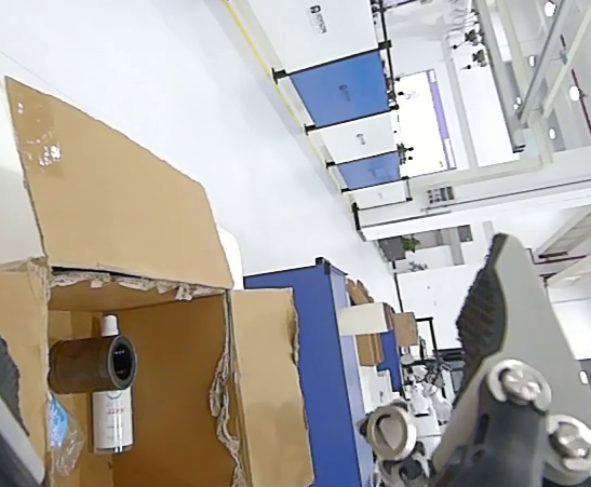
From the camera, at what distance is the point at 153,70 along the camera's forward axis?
7.848 feet

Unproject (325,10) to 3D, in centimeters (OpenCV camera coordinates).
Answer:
(24.9, -188.0, 412.8)

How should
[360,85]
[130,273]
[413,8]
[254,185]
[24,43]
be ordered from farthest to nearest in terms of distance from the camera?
[413,8] > [360,85] > [254,185] > [24,43] > [130,273]

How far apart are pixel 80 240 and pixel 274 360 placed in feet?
1.21

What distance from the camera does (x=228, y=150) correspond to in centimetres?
324.4

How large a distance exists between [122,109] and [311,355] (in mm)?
1324

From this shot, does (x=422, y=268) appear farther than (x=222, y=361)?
Yes

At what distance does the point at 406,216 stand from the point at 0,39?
677.7cm

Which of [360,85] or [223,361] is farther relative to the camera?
[360,85]

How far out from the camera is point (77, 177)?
0.31m

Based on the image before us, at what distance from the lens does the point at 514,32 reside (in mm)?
7409

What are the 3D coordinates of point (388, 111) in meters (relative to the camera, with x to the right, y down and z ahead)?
(0.994, -1.415, 5.645)

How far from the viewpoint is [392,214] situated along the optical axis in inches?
306.15

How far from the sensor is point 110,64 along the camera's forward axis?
2.01m

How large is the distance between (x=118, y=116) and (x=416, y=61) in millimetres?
6349

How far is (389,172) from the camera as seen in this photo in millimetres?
6925

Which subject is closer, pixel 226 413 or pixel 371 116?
pixel 226 413

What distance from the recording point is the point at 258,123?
157.39 inches

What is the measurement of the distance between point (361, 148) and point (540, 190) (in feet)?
9.33

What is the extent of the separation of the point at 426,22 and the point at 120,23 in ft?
20.38

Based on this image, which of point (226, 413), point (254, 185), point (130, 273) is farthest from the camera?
point (254, 185)

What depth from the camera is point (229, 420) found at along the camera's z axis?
1.763ft

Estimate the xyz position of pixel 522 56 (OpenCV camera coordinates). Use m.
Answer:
(3.150, -2.602, 7.400)
